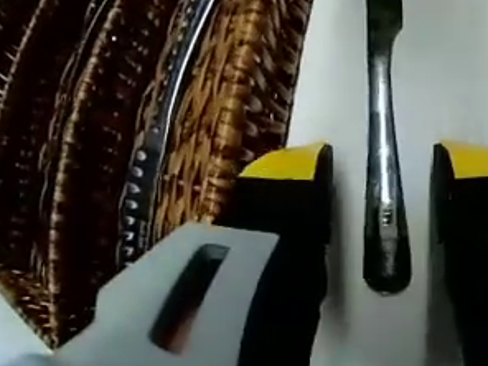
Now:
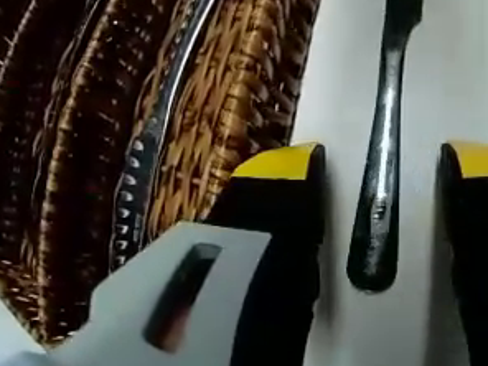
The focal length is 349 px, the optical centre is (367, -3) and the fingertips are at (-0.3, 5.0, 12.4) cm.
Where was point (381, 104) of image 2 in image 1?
[374, 111]
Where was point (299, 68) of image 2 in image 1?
[291, 77]
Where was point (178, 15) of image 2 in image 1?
[174, 28]
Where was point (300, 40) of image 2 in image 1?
[291, 50]
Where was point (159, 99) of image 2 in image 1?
[158, 111]
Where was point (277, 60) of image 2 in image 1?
[269, 70]
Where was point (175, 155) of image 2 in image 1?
[176, 164]
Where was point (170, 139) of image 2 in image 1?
[171, 149]
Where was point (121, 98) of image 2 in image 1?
[122, 110]
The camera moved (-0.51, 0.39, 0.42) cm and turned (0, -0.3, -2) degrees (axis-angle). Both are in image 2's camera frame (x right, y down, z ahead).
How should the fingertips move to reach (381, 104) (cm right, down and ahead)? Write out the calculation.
Same point in image 1: (374, 111)
Lens distortion: small
With the camera's turn undone = (374, 111) rotated by (0, 0.3, 2) degrees = (372, 111)
Parallax in x = 372 - 381 = -9 px, too small to triangulate
Estimated depth ~ 14.8 cm
Right of the camera ~ 0.6 cm
Down from the camera ~ 4.7 cm
From the fingertips = (right, down, depth) - fingertips = (0.6, 4.7, 14.8) - (-0.3, 5.0, 12.4) = (0.9, -0.3, 2.4) cm
Is that point where the fingertips would close? no
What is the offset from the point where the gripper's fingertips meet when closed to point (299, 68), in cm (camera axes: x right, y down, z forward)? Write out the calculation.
Same point in image 1: (291, 77)
Lens distortion: small
With the camera's turn undone = (291, 77) rotated by (0, 0.3, 2) degrees = (290, 74)
Parallax in x = 290 - 299 = -9 px, too small to triangulate
Estimated depth ~ 15.3 cm
Right of the camera = (x - centre x) * depth / focal length = (299 - 367) * 15.3 / 349 = -3.0 cm
Down from the camera = (y - centre y) * depth / focal length = (68 - (-3)) * 15.3 / 349 = 3.1 cm
From the fingertips = (right, down, depth) - fingertips = (-3.0, 3.1, 15.3) - (-0.3, 5.0, 12.4) = (-2.7, -1.9, 2.9) cm
Is that point where the fingertips would close? no
